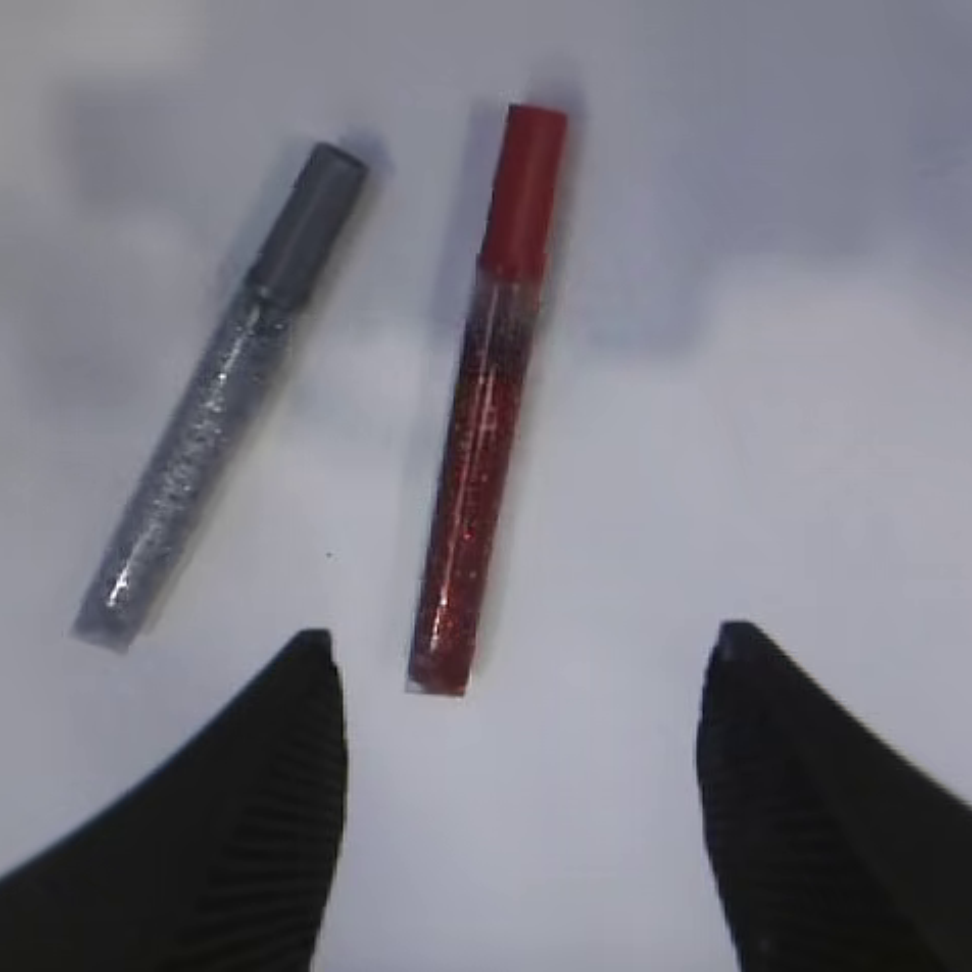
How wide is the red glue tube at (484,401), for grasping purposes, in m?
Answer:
Maybe 0.014 meters.
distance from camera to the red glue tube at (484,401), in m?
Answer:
0.207 meters or so.
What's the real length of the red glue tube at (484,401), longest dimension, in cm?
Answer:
Maybe 12.7 centimeters.
